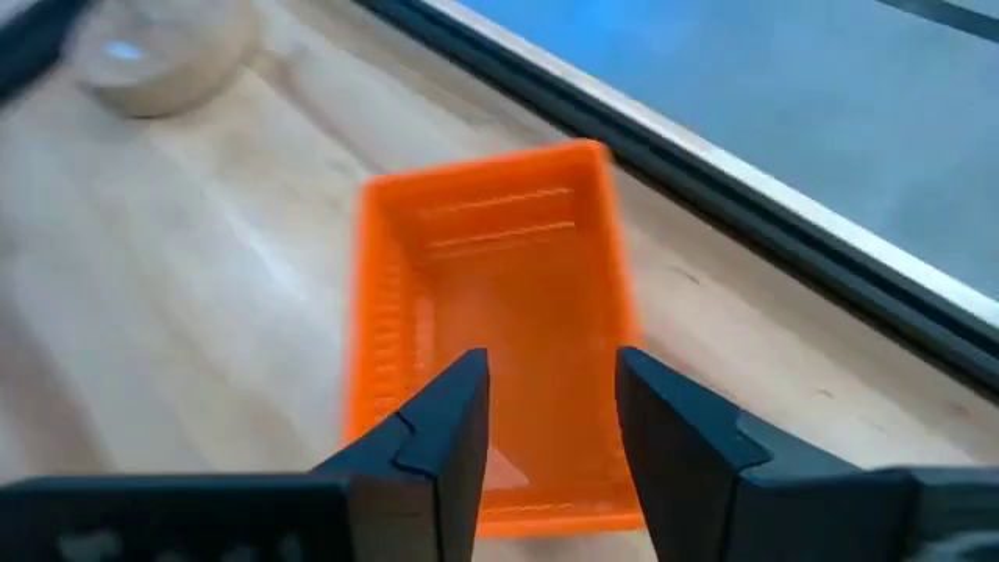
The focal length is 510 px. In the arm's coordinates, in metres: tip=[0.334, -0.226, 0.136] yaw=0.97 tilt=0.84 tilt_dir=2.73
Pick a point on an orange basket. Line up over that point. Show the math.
Orange basket: pixel (490, 259)
Where the gripper would land: (596, 459)
Gap right in the image ≈ -0.050 m
Gap up in the image ≈ 0.107 m
Image right, in the arm's axes = (cos(yaw), sin(yaw)) = (cos(0.97), sin(0.97)) = (0.565, 0.825)
Image up, in the arm's axes = (-sin(yaw), cos(yaw)) = (-0.825, 0.565)
Move = gap right × image right + gap up × image up = -0.050 × (0.565, 0.825) + 0.107 × (-0.825, 0.565) = (-0.117, 0.019) m
New position = tip + move = (0.334, -0.226) + (-0.117, 0.019) = (0.217, -0.207) m
Distance to move = √((-0.117)² + 0.019²) = 0.119 m
Lined up before moving (within 0.02 m)? 0.119 ≥ 0.02, so no
